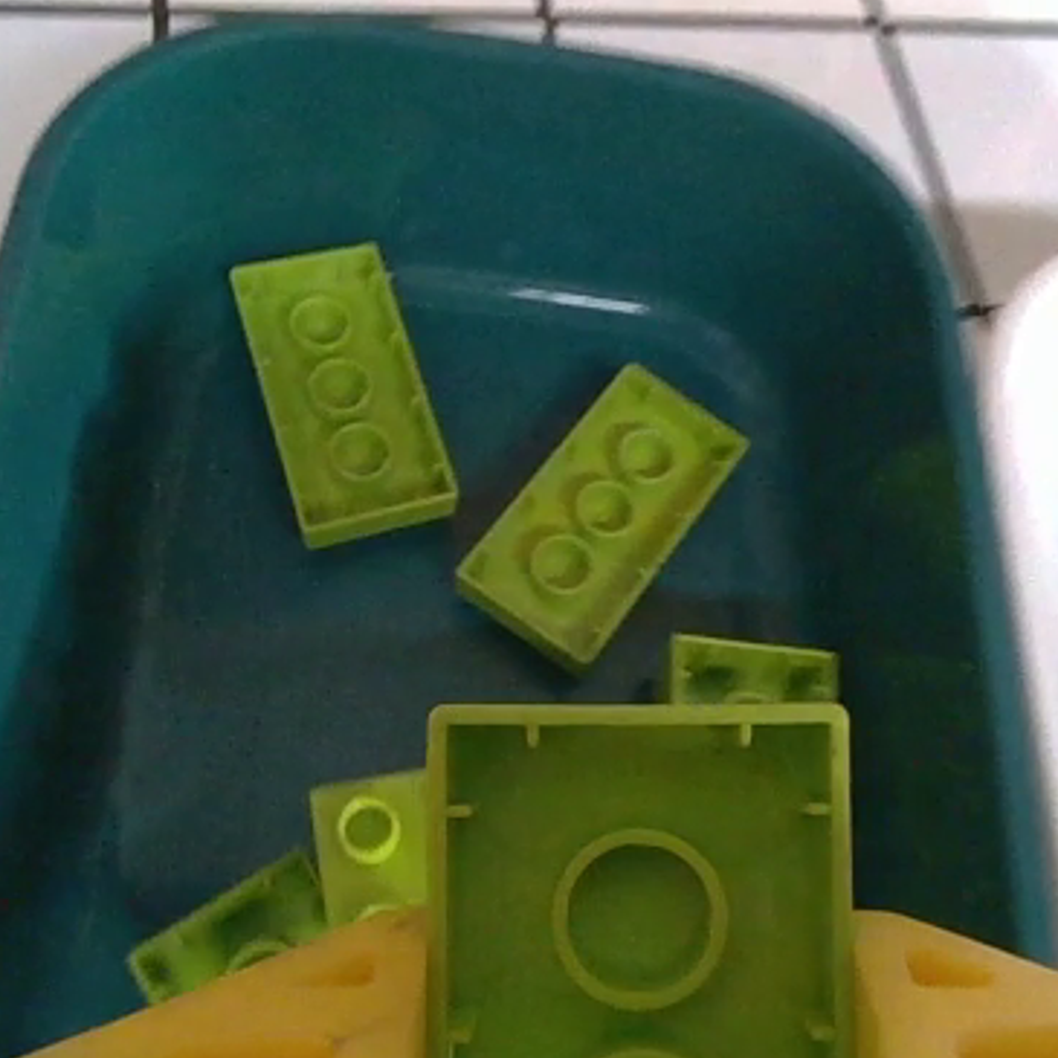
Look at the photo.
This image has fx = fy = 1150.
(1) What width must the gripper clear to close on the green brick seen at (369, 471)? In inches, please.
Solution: It's about 1.2 inches across.
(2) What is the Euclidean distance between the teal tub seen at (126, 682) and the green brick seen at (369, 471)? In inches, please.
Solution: Roughly 2.4 inches.
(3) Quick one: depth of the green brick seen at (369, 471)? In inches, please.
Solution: 9.1 inches, roughly.
